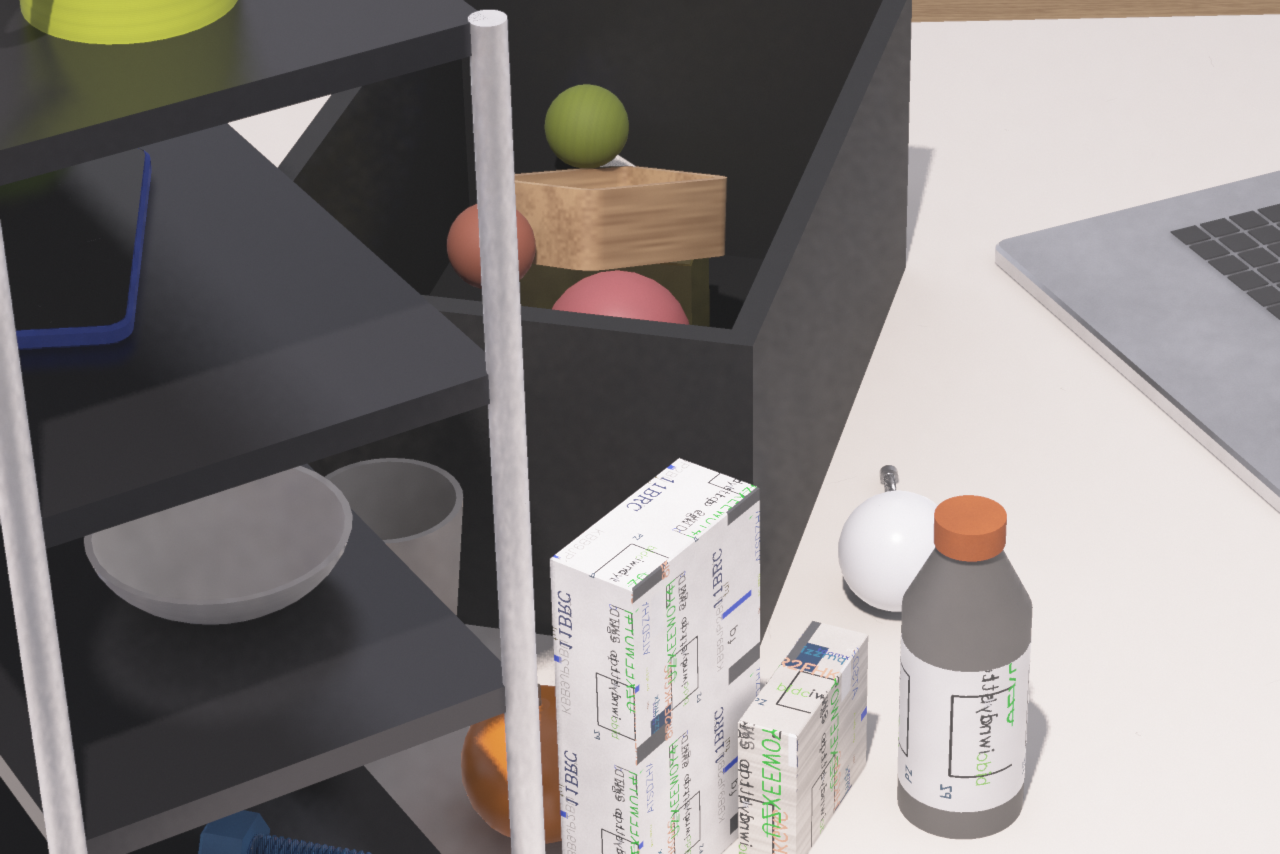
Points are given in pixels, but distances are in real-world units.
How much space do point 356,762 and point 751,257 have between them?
2.190ft

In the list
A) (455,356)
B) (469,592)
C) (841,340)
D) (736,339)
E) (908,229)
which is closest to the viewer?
(455,356)

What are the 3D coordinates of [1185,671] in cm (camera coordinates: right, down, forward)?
(25.0, 11.2, 154.8)

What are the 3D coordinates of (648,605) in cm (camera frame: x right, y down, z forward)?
(0.3, 7.0, 132.7)

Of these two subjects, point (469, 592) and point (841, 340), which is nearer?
point (469, 592)

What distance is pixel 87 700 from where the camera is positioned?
1.29 m

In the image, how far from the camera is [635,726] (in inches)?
53.06

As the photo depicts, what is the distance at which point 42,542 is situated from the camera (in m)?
1.14

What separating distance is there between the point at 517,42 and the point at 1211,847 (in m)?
0.64

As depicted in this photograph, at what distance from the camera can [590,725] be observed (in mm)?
1364

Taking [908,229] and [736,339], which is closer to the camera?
[736,339]

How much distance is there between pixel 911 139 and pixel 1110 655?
20.66 inches

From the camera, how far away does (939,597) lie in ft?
4.58

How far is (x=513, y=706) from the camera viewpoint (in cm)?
129.5

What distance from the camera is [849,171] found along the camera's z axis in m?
1.66

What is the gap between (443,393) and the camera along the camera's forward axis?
1213mm

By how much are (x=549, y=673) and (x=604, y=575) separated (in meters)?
0.24
